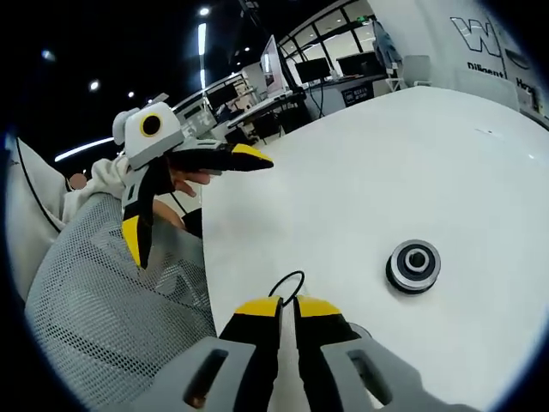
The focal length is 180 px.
Prompt: Which object has the greater depth, the point at column 198, row 75 or the point at column 292, row 260? Tell me briefly.
Response: The point at column 198, row 75, by depth.

Prompt: Which object has the greater depth, the point at column 249, row 62 or the point at column 316, row 242? Tell me briefly.
Response: The point at column 249, row 62, by depth.

Prompt: Which object has the greater depth, the point at column 369, row 188 or the point at column 286, row 271? Tell me briefly.
Response: The point at column 369, row 188, by depth.

